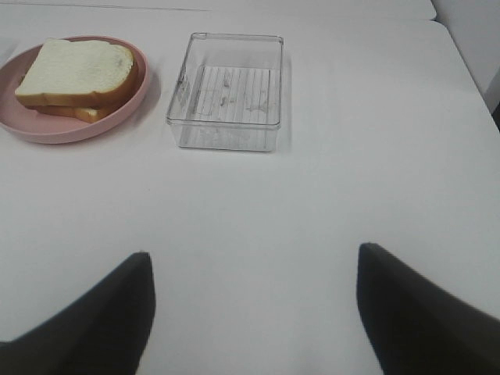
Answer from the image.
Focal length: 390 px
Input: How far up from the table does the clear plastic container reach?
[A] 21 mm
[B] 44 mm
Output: B
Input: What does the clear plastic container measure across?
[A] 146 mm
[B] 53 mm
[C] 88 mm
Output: A
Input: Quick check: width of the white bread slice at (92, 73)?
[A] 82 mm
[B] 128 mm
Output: B
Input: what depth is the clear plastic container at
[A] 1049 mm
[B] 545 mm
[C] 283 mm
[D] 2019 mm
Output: B
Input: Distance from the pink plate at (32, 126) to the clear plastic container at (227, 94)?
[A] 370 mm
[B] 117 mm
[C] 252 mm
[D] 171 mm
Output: C
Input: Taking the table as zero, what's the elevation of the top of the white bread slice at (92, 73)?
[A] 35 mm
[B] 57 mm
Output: B
